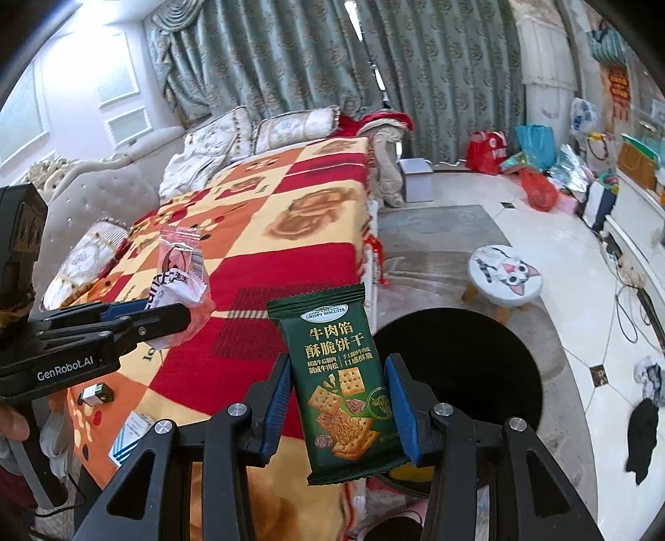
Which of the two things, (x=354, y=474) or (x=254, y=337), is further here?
(x=254, y=337)

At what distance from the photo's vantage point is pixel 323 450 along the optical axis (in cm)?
9.2

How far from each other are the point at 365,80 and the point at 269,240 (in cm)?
173.9

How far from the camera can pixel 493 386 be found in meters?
0.24

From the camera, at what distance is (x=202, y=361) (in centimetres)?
27.3

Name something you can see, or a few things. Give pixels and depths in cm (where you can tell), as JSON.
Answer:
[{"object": "green biscuit packet", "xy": [336, 386], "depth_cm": 10.4}, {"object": "small box", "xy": [97, 393]}, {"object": "cat-face stool", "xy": [505, 274], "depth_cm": 66.7}, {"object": "black round bin", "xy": [478, 362], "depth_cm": 26.3}]

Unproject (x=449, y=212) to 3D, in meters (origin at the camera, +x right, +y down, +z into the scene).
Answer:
(0.632, -0.459, 1.259)

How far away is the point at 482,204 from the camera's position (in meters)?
1.27

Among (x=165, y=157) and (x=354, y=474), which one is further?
(x=165, y=157)

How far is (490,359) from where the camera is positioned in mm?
248

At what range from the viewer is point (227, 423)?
2.69 inches

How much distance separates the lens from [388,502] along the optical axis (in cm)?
46.3

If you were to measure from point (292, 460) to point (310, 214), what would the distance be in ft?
1.34

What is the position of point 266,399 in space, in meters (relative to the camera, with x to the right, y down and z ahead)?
(-0.024, 0.036, 0.083)

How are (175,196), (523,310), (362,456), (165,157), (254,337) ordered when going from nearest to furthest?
(362,456), (254,337), (523,310), (175,196), (165,157)

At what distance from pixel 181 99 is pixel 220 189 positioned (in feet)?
6.08

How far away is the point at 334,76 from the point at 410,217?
1221 millimetres

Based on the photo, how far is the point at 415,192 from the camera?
136.6 cm
